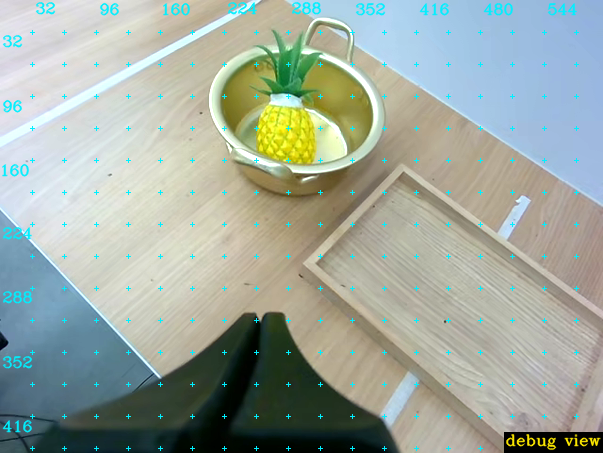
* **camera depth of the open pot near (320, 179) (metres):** 0.340
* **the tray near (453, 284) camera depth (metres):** 0.344
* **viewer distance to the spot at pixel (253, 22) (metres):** 0.501
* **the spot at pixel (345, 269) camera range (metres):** 0.338
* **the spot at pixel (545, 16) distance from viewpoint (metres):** 0.344
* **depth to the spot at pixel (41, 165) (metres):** 0.358
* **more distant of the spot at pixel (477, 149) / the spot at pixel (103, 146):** spot at pixel (477, 149)
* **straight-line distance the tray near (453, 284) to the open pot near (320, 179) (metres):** 0.160
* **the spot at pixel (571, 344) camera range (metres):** 0.330
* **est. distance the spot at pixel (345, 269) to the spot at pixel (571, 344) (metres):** 0.218
